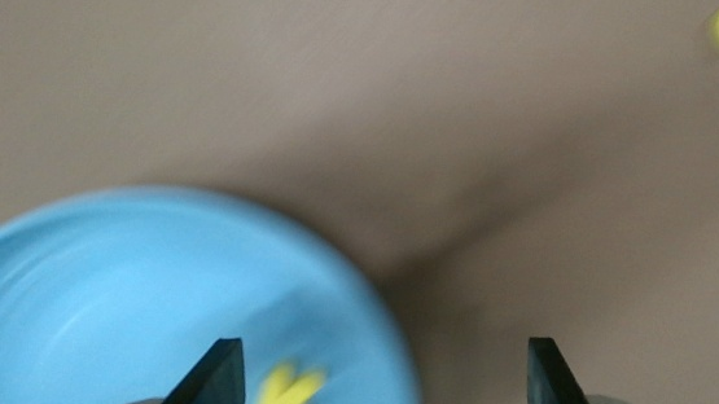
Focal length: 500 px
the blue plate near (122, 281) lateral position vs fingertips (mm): left by 109
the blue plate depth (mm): 200
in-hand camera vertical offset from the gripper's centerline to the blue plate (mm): up by 10
